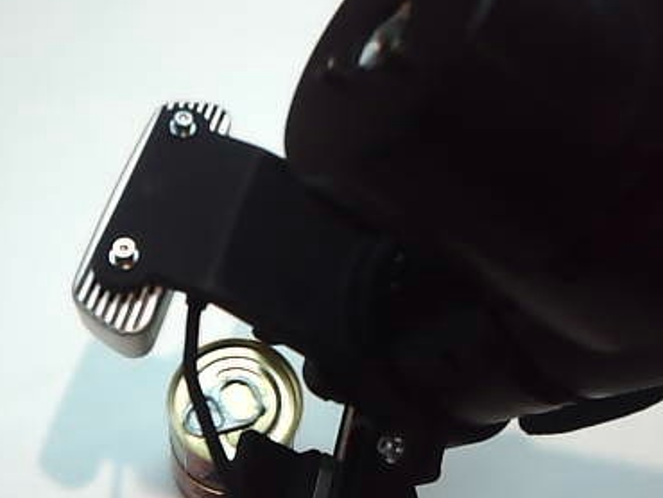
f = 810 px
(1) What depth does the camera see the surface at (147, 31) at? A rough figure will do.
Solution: I'd estimate 0.52m.
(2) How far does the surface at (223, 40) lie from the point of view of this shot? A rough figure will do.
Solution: 0.53m.
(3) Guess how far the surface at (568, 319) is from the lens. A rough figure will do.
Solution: About 0.17m.
